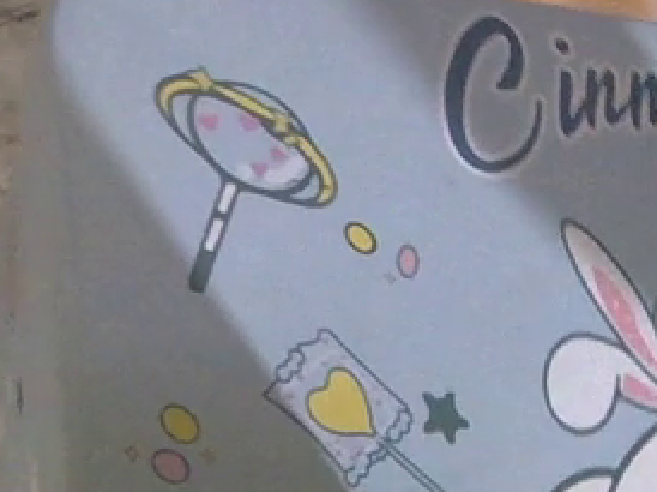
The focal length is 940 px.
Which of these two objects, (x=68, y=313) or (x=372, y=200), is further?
(x=372, y=200)

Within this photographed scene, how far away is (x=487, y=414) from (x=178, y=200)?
42mm

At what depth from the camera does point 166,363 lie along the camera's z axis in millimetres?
92

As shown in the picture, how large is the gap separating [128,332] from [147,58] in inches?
1.25

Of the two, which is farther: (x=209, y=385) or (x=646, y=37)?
(x=646, y=37)

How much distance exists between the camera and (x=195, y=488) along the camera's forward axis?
88mm

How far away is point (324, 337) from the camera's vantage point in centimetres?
10.1

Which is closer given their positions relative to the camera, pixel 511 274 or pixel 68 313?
pixel 68 313

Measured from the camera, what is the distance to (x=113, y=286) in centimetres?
9.3

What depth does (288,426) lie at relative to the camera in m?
0.095

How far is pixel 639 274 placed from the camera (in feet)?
0.407

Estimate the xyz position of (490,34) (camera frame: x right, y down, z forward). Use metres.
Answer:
(0.021, -0.027, 0.127)

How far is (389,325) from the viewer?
4.14 inches

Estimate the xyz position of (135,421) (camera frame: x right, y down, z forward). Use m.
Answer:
(-0.019, 0.017, 0.089)

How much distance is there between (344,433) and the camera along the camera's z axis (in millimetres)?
98

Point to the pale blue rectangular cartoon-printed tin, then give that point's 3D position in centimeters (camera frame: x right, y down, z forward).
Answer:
(425, 334), at (1.1, 1.0, 10.7)

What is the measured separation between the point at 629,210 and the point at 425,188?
3.1 centimetres

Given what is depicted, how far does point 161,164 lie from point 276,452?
33mm
